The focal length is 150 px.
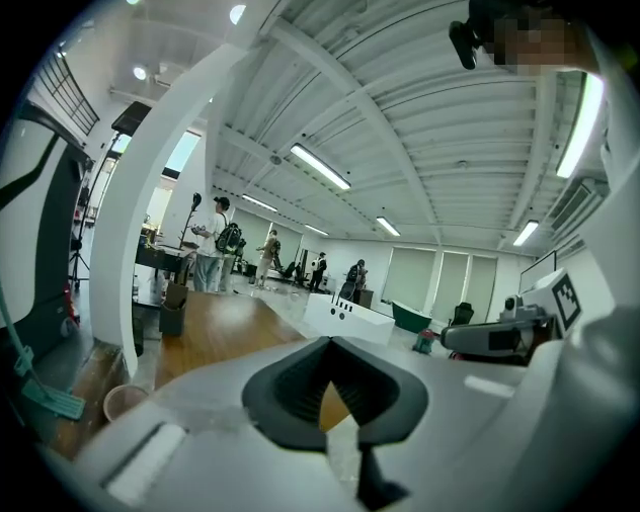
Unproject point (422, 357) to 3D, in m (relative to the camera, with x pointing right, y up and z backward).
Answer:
(0.054, -0.054, -0.062)

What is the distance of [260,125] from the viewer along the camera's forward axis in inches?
72.95

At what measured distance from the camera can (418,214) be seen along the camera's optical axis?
10.053 feet

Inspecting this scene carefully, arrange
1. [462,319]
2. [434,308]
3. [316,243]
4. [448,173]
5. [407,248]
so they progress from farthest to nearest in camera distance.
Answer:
1. [316,243]
2. [407,248]
3. [434,308]
4. [462,319]
5. [448,173]

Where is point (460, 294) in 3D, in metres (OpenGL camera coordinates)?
(3.822, -1.061, -3.201)

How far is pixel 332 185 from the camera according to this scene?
3074mm

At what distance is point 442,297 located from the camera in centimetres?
351.8

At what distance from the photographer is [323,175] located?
2817 mm

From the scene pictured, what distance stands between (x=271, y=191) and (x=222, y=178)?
1.428m

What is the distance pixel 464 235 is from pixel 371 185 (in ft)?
9.407

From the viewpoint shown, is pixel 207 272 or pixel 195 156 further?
pixel 195 156

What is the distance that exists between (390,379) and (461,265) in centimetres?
508.8

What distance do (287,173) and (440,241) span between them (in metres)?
4.221

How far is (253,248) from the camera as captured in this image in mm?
5174

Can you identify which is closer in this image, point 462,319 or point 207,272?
point 207,272

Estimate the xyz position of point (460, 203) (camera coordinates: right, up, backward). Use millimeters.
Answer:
(2581, 980, -2136)

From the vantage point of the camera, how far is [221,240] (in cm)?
194.8

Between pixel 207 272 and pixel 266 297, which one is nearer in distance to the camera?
pixel 207 272

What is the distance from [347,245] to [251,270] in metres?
3.494

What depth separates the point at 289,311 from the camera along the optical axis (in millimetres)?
3078

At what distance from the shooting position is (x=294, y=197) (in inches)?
166.04

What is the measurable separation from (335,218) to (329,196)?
1569mm

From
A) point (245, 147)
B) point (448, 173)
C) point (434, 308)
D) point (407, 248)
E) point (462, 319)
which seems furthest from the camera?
point (407, 248)
